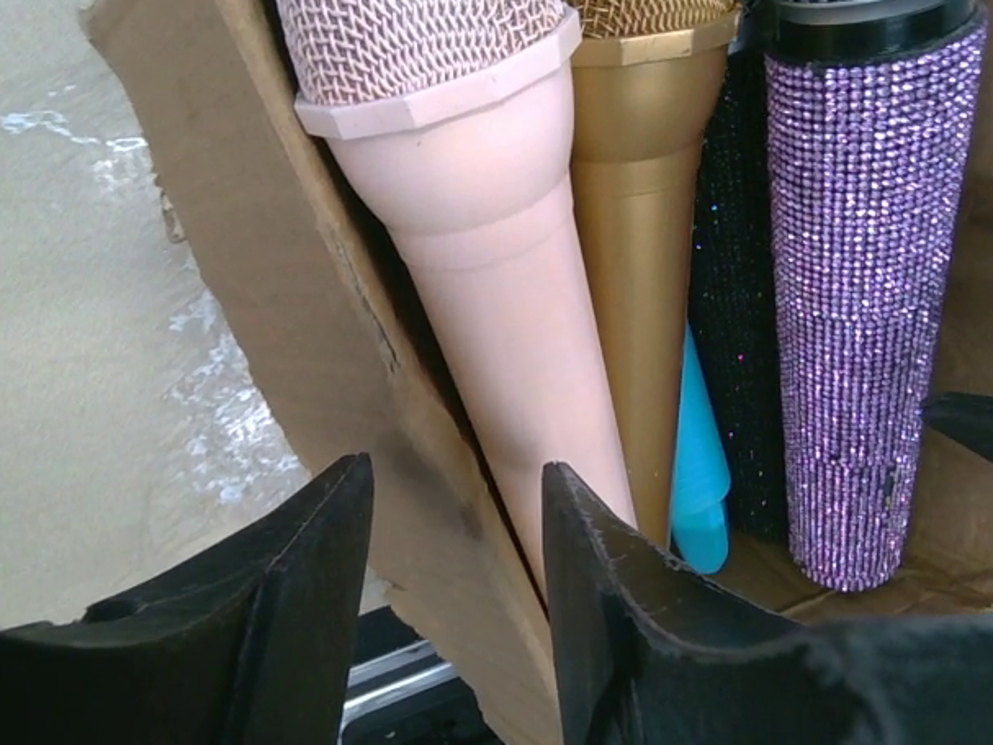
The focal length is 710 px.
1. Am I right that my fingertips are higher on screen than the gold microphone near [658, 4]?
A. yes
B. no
B
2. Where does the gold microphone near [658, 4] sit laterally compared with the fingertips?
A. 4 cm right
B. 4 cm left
A
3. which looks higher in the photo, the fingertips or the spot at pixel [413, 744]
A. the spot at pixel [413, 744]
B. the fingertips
B
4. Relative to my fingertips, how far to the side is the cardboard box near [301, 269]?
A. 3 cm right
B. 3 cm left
B
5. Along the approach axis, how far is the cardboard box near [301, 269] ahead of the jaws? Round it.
2 cm
